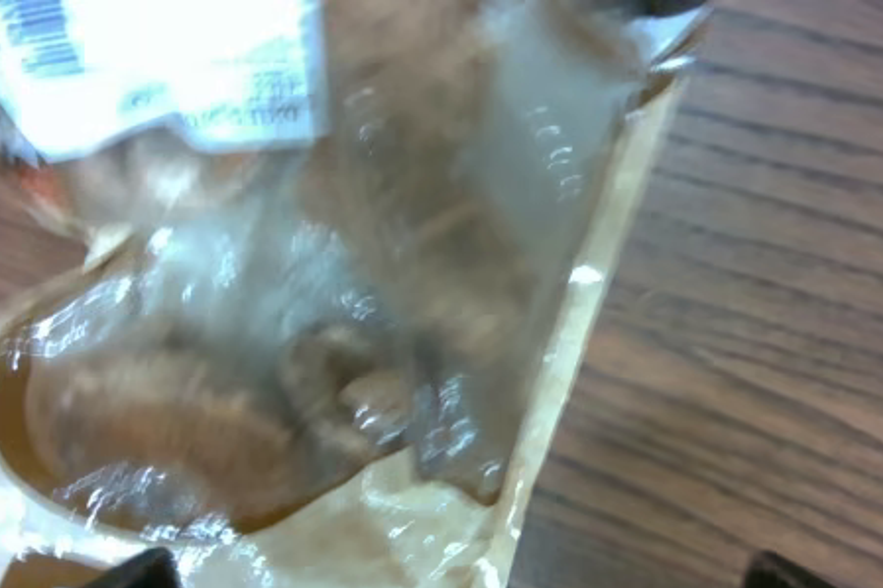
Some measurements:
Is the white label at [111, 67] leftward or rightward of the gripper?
For alignment with the white label at [111, 67], the direction of travel is left.
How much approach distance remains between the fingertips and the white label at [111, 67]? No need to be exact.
Along the tool axis, the white label at [111, 67] sits beyond the tool tip by 0.07 metres.
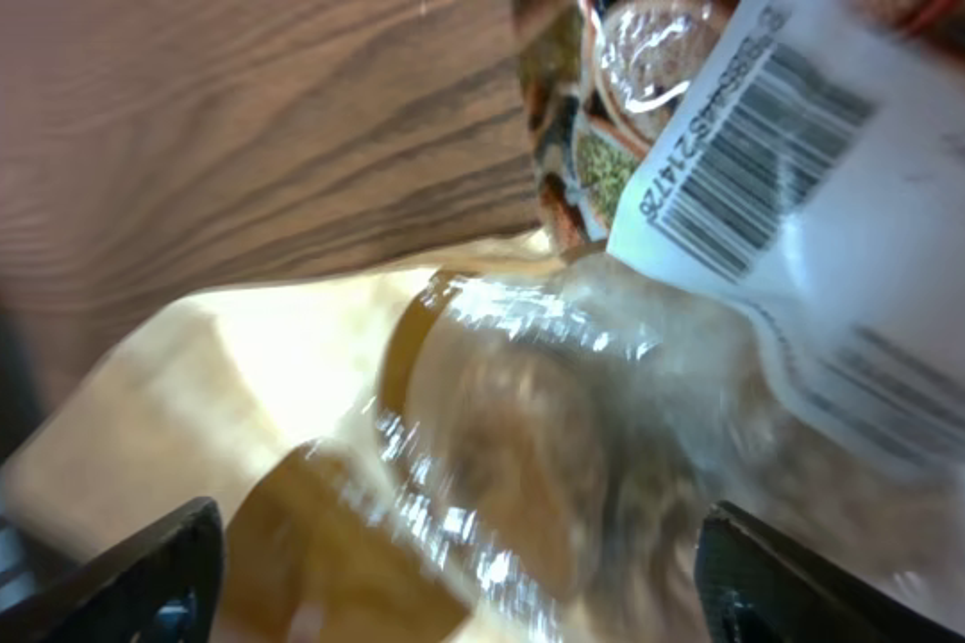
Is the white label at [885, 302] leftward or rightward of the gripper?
For alignment with the white label at [885, 302], the direction of travel is right.
